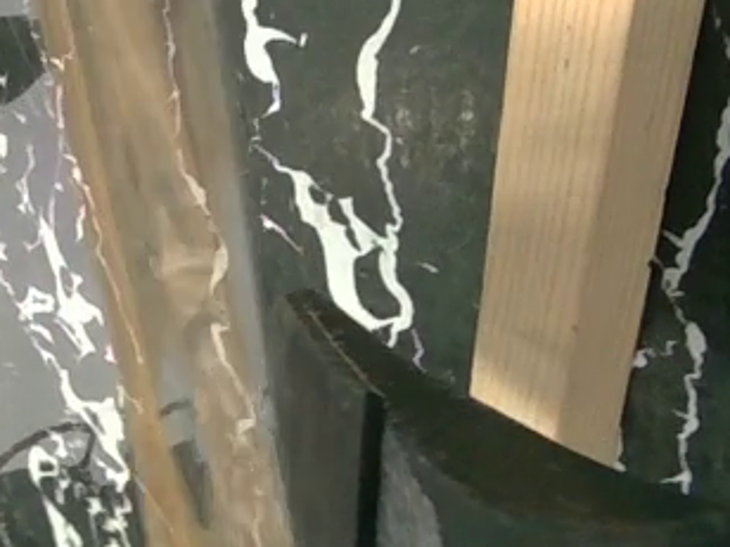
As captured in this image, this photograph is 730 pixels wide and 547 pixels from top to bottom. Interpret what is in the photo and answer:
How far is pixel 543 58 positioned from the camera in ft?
0.456

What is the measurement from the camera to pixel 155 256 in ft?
0.778

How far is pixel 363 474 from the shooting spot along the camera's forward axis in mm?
95

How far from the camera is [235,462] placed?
24.8cm

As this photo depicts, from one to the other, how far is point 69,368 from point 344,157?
13.2 centimetres

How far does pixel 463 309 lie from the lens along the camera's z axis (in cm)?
18.6

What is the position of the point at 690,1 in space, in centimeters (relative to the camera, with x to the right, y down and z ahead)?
(3.9, -3.4, 13.7)

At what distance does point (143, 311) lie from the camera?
0.249 m

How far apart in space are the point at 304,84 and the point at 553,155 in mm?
59

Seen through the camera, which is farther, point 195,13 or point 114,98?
point 114,98

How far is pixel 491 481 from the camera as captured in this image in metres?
0.081

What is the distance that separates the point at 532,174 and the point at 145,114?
101 millimetres

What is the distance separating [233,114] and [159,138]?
0.026m

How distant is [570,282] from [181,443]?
0.139 metres

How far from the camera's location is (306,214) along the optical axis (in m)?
0.200

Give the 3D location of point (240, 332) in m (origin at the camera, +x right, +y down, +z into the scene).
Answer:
(-0.028, 0.013, 0.227)

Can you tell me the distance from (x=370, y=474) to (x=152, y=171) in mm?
146

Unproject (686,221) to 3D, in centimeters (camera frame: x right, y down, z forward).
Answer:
(4.3, -0.8, 15.4)

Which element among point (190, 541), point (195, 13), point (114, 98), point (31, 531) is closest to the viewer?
point (195, 13)

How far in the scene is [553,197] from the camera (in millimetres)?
148

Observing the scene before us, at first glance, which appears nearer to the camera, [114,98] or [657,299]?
[657,299]

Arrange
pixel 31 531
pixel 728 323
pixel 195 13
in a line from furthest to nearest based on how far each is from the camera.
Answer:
1. pixel 31 531
2. pixel 195 13
3. pixel 728 323

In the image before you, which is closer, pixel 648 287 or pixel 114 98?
pixel 648 287
